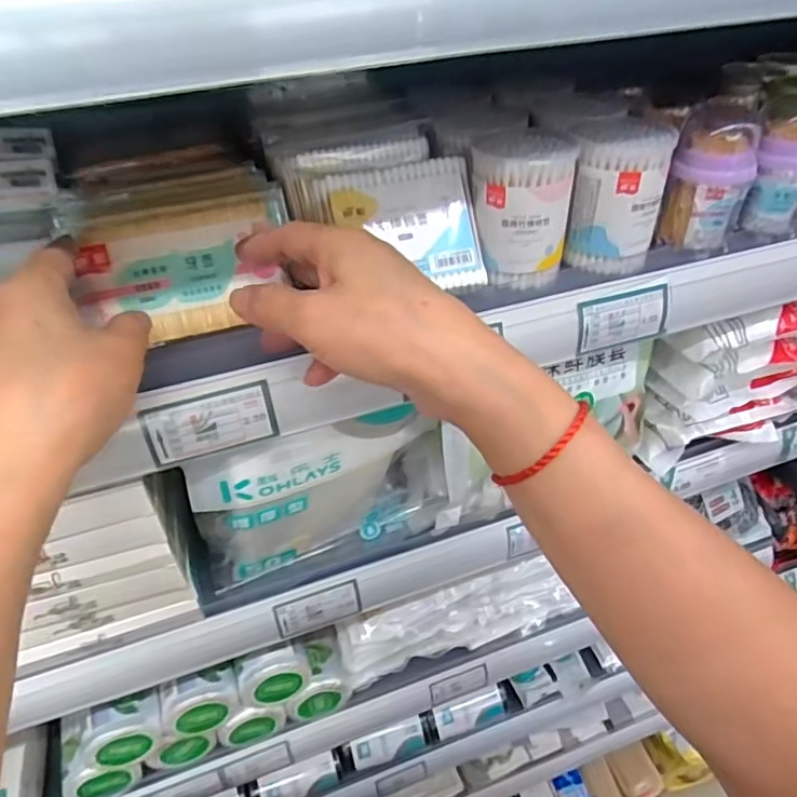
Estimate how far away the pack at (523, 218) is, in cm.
36.8
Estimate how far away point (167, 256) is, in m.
0.339
